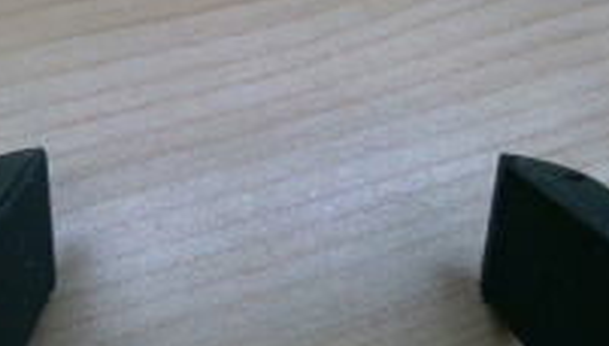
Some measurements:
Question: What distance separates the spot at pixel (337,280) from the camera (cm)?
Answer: 11.3

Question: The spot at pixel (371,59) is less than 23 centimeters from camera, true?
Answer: Yes.

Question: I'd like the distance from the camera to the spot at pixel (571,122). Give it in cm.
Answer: 13.4

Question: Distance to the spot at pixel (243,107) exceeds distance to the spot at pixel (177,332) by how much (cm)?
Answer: 2.0

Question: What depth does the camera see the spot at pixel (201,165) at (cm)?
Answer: 11.9

